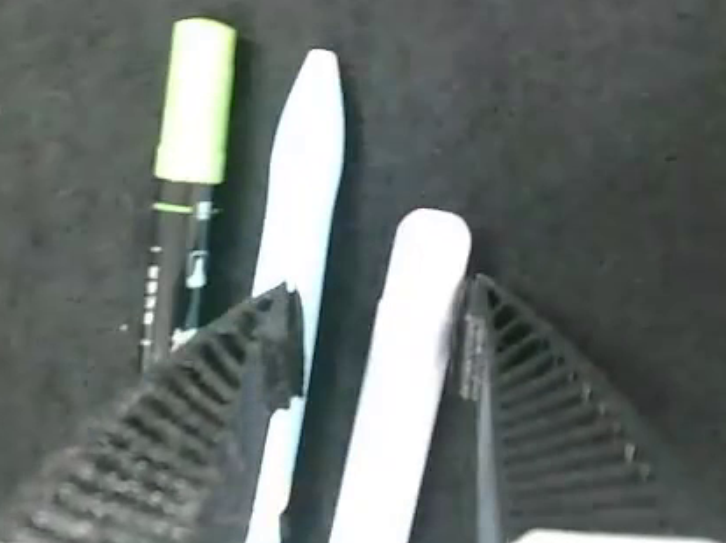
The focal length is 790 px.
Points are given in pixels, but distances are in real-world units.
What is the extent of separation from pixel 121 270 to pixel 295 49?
0.158ft

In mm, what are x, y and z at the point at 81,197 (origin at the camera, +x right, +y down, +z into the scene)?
(-48, -13, 136)

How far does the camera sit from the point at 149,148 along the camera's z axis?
13.3 centimetres

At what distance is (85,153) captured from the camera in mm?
135

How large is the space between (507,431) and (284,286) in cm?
4.4

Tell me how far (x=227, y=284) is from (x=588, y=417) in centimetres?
6.4

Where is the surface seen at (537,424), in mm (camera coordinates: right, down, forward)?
(21, 18, 98)

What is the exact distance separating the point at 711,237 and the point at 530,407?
0.046m

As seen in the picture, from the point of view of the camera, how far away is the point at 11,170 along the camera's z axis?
0.451ft

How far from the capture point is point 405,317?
0.419 feet

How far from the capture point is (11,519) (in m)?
0.085

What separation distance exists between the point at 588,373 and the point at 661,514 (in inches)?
0.84

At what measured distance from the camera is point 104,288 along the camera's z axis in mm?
138

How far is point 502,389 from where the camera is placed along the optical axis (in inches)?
4.09

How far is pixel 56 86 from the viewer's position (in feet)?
0.439

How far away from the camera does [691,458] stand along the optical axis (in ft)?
0.425

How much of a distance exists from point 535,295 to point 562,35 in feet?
0.135

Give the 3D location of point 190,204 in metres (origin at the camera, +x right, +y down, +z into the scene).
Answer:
(-0.027, -0.011, 0.124)
